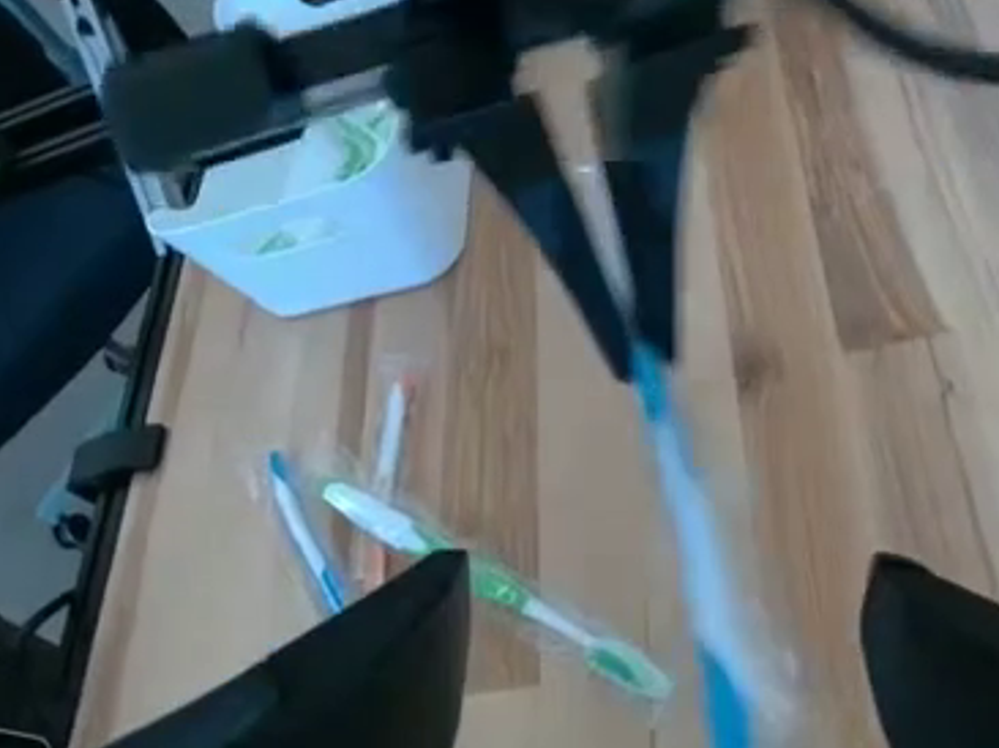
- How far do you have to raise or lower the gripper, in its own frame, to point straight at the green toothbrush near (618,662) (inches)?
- Down by 5.3 inches.
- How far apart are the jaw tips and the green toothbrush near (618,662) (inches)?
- 8.9 inches.
